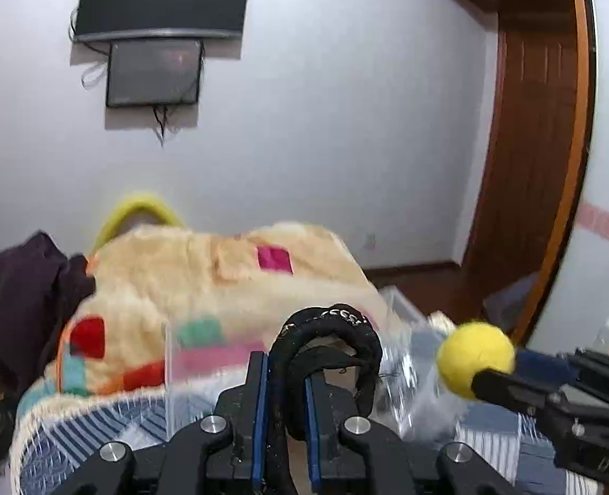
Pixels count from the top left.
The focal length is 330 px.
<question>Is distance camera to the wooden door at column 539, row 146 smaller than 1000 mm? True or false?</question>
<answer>false</answer>
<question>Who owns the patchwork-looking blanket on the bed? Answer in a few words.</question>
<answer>The photo can't tell me that.</answer>
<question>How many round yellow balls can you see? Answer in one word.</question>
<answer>One</answer>
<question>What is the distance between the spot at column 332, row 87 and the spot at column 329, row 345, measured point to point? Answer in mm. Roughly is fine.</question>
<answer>1621</answer>
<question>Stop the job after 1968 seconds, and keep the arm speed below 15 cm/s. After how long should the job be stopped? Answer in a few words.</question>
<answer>After 1968 seconds</answer>
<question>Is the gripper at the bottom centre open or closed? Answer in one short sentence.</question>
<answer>It is partly open, with a gap between its two fingers.</answer>
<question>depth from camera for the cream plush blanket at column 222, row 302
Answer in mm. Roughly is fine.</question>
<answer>634</answer>
